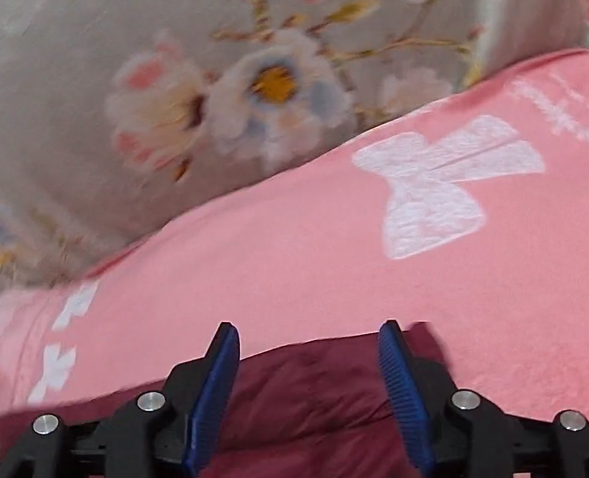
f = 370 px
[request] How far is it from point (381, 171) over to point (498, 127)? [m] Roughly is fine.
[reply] 0.19 metres
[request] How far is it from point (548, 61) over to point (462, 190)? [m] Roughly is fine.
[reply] 0.35 metres
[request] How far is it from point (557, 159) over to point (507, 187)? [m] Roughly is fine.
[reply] 0.08 metres
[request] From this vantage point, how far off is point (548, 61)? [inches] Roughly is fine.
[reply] 19 inches
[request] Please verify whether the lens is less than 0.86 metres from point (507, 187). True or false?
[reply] true
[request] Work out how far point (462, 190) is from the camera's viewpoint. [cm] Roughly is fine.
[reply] 39 centimetres
